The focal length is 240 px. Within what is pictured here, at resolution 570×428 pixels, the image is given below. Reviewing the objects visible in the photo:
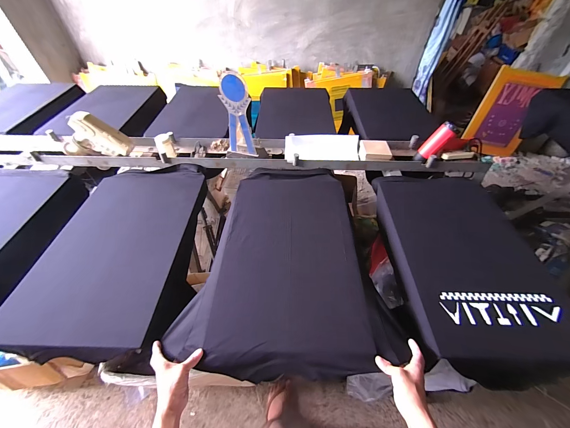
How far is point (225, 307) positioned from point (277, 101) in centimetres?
136.1

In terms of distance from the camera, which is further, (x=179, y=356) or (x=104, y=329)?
(x=104, y=329)

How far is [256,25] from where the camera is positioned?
6.968ft

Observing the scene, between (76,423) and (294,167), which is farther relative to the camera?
(76,423)

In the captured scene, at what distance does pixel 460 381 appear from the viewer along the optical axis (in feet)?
2.888

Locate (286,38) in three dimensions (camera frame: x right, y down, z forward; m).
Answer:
(0.011, -1.581, 2.179)

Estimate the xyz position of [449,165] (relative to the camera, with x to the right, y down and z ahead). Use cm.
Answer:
(72.6, -21.2, 106.5)

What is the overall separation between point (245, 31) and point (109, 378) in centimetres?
261.1

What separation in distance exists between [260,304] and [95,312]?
0.455 meters

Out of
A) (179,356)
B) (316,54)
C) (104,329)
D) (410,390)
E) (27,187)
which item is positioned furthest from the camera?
(316,54)

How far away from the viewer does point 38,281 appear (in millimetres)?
679

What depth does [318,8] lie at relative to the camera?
2.041m

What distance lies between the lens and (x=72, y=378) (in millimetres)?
1301

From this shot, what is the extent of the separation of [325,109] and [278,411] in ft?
5.507

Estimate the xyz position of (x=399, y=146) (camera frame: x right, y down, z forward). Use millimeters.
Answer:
(552, -328, 1166)

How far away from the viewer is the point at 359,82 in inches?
84.79

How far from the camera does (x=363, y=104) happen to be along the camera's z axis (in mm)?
1732

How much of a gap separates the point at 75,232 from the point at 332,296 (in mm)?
843

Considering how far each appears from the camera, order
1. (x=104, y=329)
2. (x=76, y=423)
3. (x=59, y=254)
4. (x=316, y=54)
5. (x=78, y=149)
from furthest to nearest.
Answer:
(x=316, y=54) → (x=76, y=423) → (x=78, y=149) → (x=59, y=254) → (x=104, y=329)

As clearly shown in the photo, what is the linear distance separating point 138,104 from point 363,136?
1.365 metres

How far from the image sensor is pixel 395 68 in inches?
91.96

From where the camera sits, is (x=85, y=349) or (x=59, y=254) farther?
(x=59, y=254)

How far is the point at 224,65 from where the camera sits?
229.8 cm
